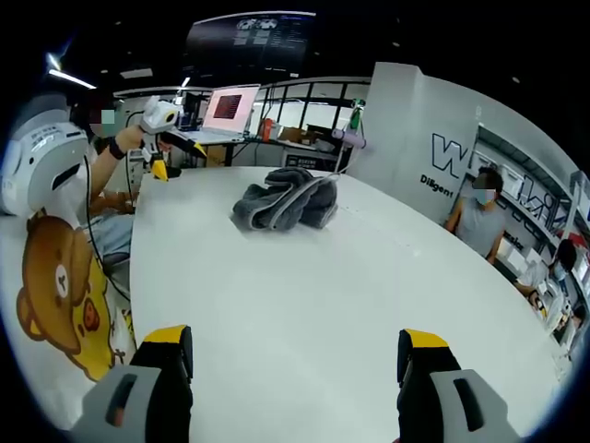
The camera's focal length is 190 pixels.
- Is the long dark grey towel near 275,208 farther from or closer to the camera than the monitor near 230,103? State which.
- Closer.
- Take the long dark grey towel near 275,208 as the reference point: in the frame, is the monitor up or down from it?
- Up.
